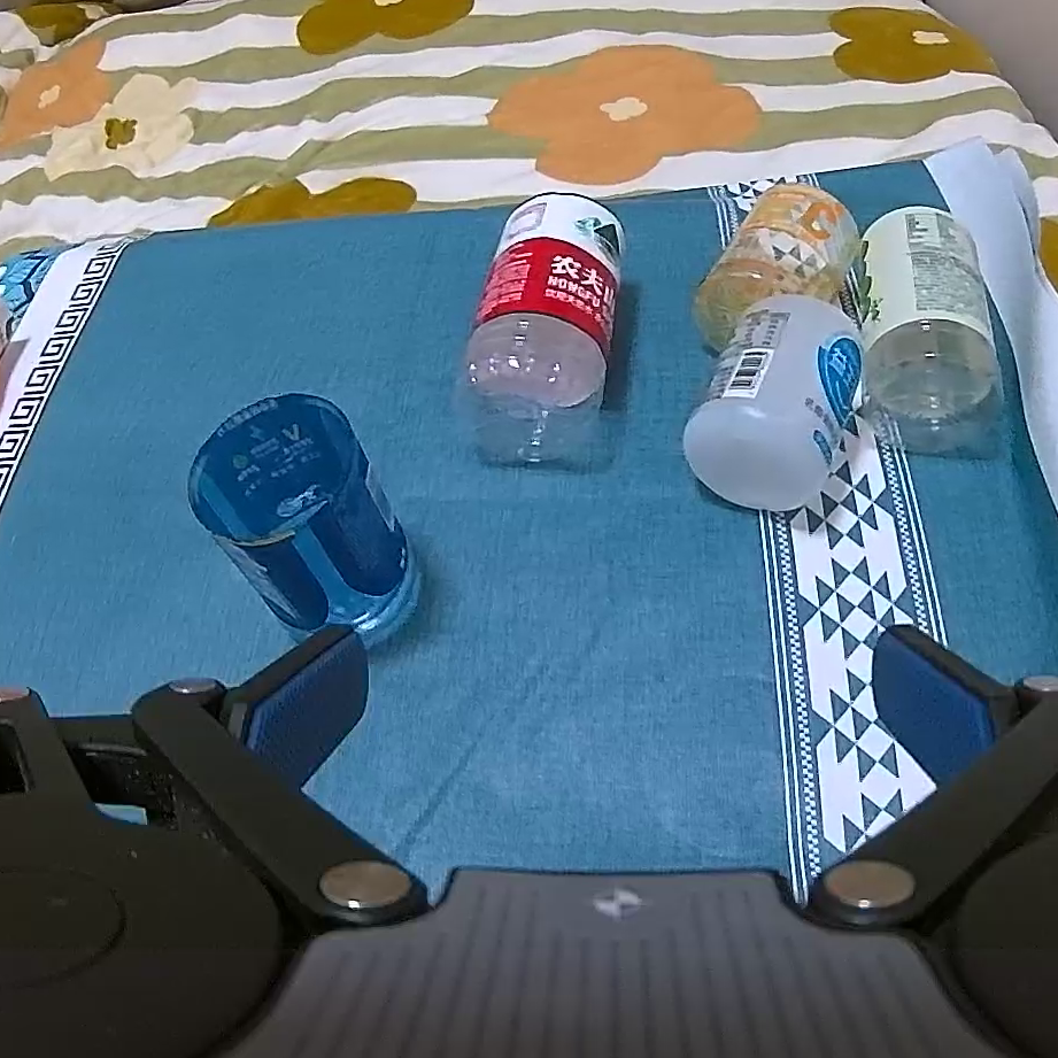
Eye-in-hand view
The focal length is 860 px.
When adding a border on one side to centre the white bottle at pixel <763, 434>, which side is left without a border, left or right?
Left.
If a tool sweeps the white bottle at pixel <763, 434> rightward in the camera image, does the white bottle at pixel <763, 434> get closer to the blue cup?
No.
